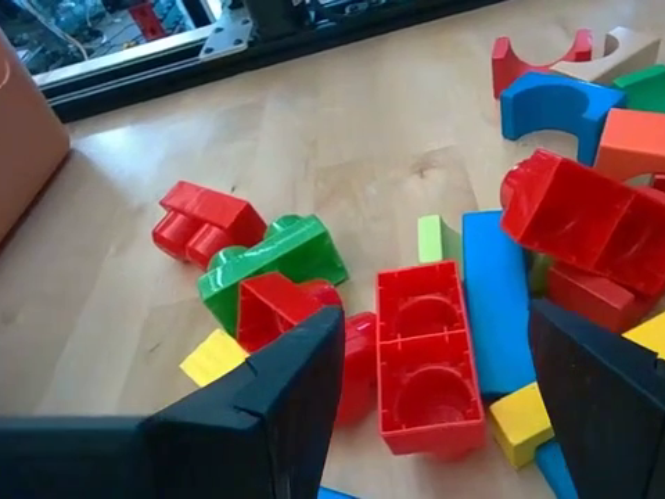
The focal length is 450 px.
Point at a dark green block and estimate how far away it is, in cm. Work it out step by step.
Location: (298, 254)
Endpoints: (201, 299), (331, 240)
Apparent size = sqrt((331 - 201)^2 + (299 - 240)^2) = 143 px
Actual size: about 6.2 cm
Depth = focal length * actual size / apparent size = 450 * 6.2 / 143 = 19.5 cm
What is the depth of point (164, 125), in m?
0.399
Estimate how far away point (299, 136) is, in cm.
33.1
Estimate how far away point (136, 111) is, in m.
0.434
